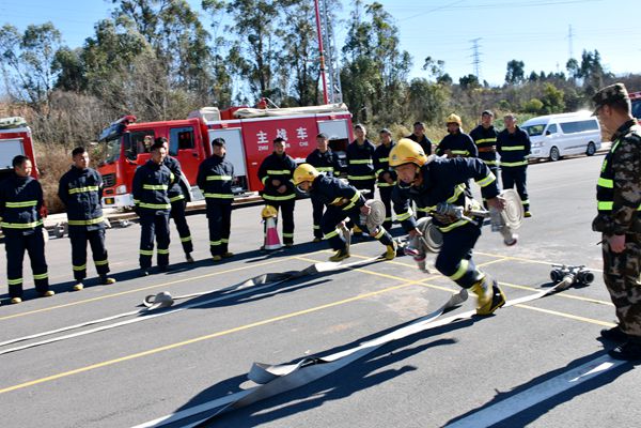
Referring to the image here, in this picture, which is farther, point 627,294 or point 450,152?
point 450,152

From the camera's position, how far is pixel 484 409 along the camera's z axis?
3559 mm

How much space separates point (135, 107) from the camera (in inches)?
1099

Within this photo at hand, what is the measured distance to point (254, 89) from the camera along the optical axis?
109 feet

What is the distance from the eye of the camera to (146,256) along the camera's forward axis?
8766 millimetres

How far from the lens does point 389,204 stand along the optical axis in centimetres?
1083

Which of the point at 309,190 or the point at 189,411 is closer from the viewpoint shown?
the point at 189,411

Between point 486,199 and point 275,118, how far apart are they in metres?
14.7

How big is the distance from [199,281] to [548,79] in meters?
71.2

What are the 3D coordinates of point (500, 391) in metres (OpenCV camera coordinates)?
(1.26, 1.23, 3.78)

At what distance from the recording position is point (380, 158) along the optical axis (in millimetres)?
10445

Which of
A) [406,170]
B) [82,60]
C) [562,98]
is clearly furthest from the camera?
[562,98]

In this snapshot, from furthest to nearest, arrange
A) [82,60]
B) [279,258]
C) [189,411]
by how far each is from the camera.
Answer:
[82,60] → [279,258] → [189,411]

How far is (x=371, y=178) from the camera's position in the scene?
1050 centimetres

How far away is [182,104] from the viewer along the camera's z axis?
93.2ft

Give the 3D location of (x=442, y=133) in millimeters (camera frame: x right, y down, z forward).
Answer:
(7905, -5212, 35031)

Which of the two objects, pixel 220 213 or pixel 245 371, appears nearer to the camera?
pixel 245 371

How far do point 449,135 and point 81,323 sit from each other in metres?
7.31

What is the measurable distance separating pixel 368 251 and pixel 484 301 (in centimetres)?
387

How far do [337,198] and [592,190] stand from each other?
9604 mm

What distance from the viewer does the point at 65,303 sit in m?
7.40

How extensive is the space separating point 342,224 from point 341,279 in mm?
885

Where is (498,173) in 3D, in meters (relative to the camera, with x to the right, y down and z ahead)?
(3.81, -0.86, 11.60)
